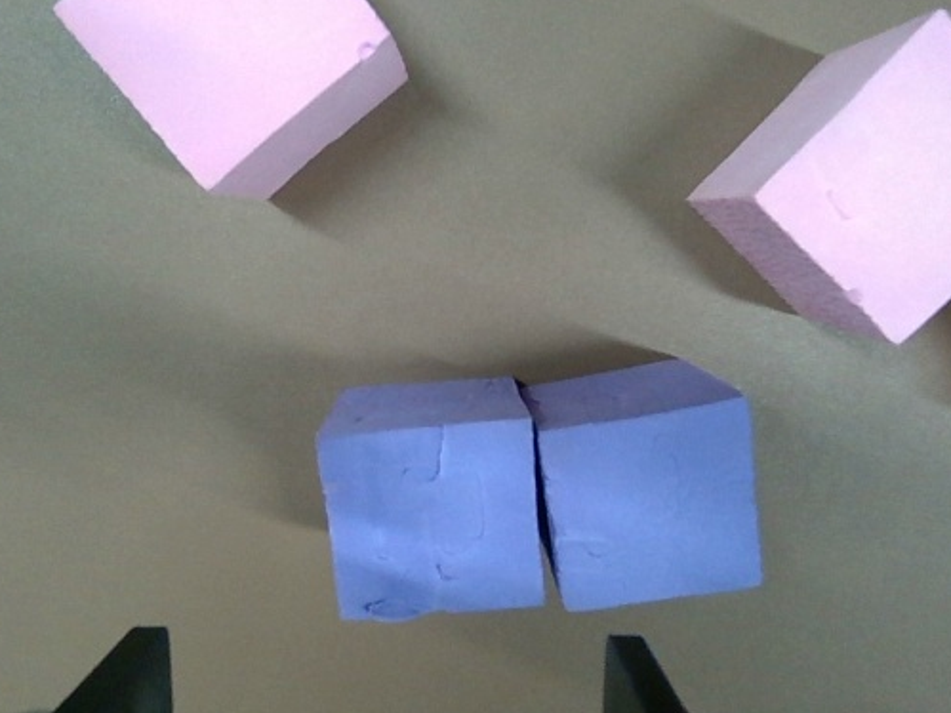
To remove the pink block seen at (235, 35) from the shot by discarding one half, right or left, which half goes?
left
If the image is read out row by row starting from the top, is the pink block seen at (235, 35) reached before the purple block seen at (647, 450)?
yes
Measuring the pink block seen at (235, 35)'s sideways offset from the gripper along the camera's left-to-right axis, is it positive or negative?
negative
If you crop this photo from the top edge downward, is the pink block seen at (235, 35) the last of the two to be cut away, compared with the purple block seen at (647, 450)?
no
